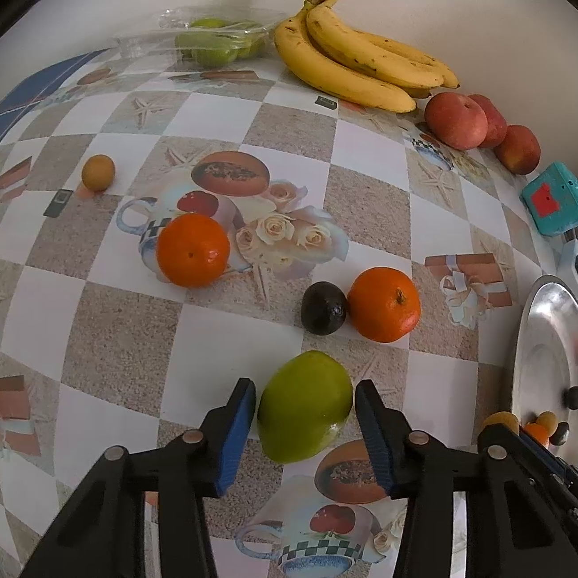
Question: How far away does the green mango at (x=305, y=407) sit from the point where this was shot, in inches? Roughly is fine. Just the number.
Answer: 4

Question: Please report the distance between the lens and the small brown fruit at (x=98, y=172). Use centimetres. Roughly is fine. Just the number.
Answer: 12

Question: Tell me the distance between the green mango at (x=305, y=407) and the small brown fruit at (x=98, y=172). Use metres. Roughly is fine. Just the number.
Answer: 0.18

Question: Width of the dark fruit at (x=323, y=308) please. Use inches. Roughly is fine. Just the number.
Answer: 1

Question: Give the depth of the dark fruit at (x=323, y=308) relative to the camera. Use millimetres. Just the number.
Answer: 130

